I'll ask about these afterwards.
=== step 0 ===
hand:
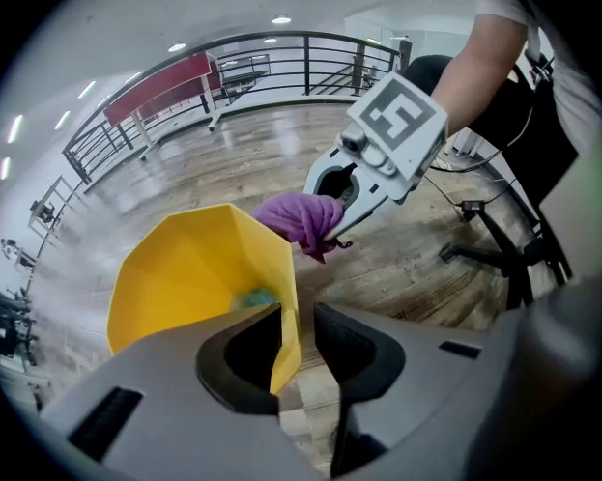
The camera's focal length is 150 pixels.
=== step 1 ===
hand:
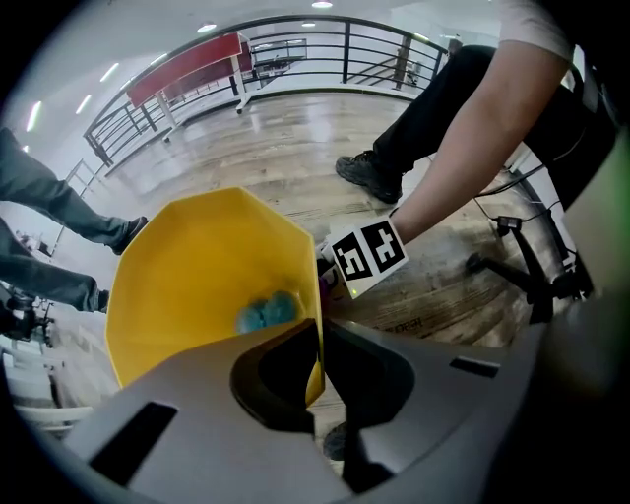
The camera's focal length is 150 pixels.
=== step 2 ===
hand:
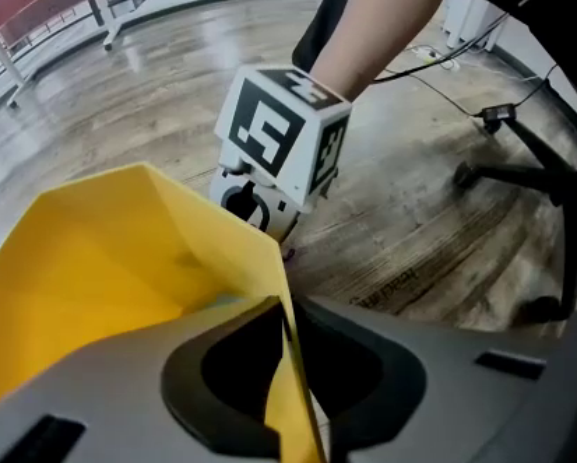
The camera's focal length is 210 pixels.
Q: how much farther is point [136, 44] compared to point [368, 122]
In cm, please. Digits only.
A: 28.3
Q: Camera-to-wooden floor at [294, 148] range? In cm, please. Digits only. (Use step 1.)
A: 65.2
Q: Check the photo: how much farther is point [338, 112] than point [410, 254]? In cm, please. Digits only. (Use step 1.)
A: 51.2
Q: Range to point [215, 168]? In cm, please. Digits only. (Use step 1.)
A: 61.5
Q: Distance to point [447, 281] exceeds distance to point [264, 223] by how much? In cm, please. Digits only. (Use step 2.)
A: 15.1
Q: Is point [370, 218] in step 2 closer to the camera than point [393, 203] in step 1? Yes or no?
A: Yes
